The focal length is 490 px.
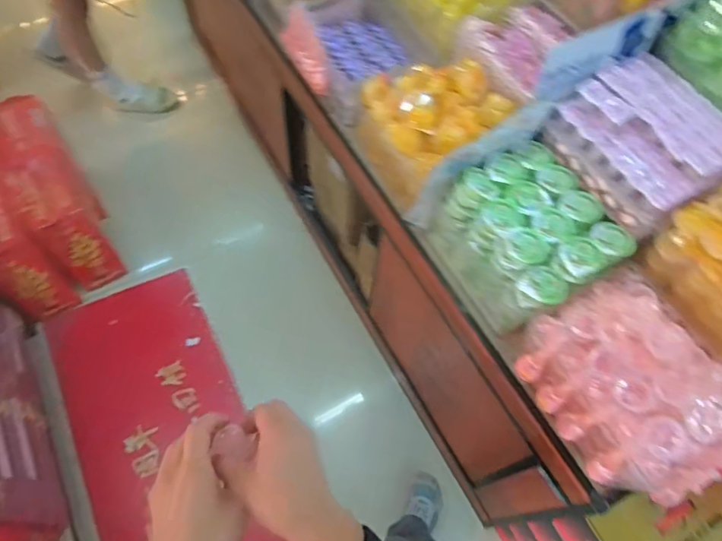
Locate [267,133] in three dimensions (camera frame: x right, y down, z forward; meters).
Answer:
(-0.362, -0.533, 1.911)

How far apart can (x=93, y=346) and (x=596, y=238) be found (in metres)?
1.43

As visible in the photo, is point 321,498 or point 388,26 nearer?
point 321,498

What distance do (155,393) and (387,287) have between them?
2.518 ft

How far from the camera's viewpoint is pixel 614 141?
2.852 ft

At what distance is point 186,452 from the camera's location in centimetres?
41.8

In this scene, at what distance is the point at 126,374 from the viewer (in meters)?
1.49

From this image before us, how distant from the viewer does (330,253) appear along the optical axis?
173.6cm

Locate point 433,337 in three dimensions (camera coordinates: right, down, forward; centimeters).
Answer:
(17.8, 16.5, 120.5)

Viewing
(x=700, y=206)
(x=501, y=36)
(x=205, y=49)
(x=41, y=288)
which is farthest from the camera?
(x=205, y=49)

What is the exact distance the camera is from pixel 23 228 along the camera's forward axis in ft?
4.30

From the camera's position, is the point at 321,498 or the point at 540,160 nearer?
the point at 321,498

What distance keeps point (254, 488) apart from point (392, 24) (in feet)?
3.80

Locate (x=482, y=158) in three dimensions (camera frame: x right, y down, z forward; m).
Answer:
(0.224, -0.207, 0.908)

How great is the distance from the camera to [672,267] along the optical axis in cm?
81.5

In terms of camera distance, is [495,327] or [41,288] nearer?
[495,327]

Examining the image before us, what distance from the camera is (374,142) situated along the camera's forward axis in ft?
3.37

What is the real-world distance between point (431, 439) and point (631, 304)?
0.82 metres

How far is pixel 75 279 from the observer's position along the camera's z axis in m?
1.50

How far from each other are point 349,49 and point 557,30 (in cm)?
46.8

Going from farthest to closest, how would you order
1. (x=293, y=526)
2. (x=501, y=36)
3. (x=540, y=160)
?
(x=501, y=36) > (x=540, y=160) > (x=293, y=526)

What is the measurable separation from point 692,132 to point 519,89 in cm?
30.6

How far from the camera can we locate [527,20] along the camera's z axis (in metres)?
1.05
